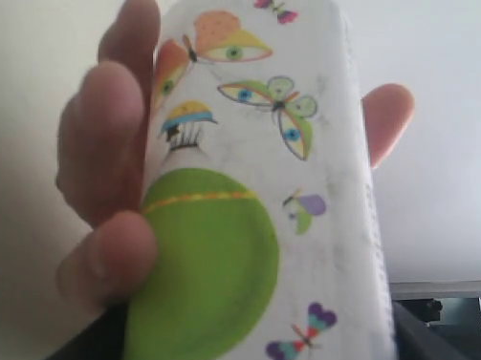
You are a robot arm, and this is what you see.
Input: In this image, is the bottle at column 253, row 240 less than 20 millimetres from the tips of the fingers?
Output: No.
